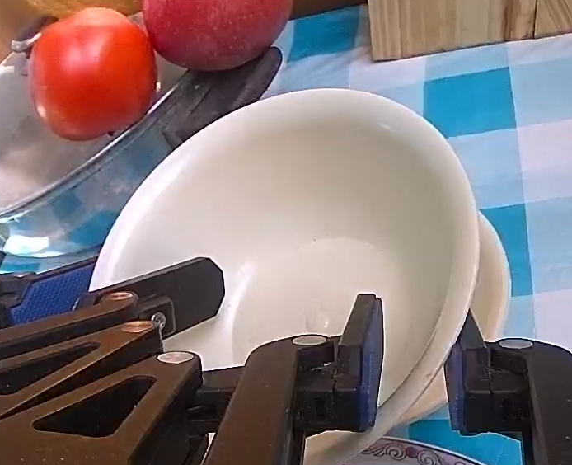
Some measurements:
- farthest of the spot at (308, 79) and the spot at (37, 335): the spot at (308, 79)
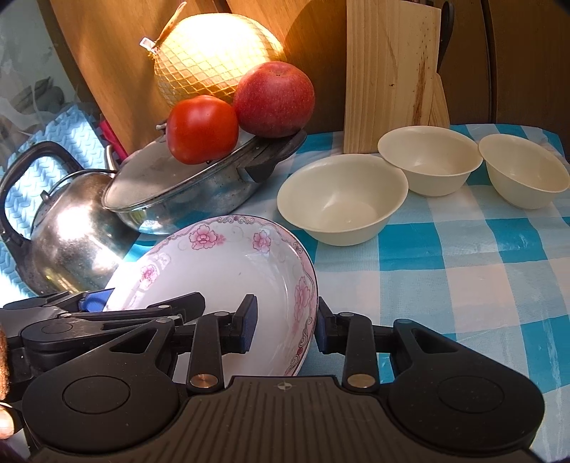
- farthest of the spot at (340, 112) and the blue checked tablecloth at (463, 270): the spot at (340, 112)
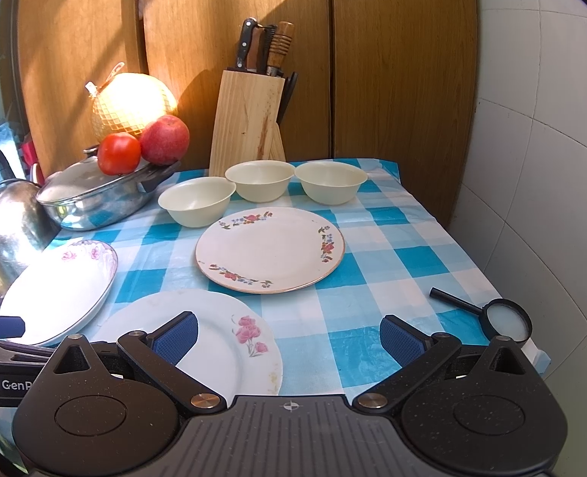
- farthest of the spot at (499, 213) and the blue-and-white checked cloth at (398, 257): the spot at (499, 213)
